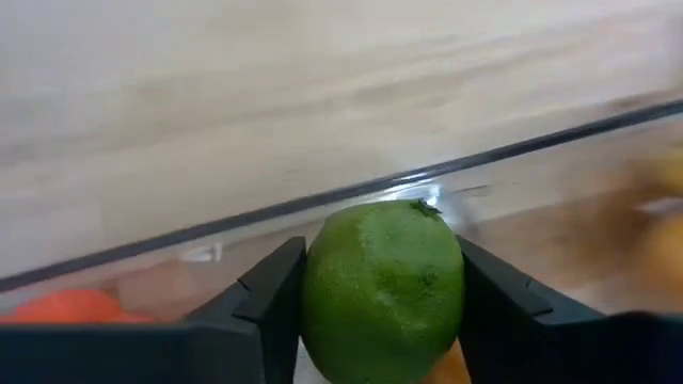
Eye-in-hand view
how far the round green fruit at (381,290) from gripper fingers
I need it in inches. 1.2 inches
